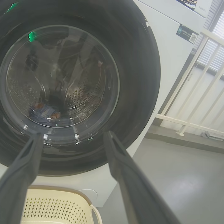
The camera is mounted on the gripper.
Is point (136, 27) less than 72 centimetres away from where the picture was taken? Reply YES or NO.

YES.

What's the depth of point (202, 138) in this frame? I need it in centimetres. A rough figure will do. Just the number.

183

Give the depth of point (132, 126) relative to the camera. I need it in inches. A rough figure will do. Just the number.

17

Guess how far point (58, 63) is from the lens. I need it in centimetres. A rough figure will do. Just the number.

36

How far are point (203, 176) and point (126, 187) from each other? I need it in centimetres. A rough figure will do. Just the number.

149

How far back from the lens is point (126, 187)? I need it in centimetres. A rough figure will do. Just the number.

7

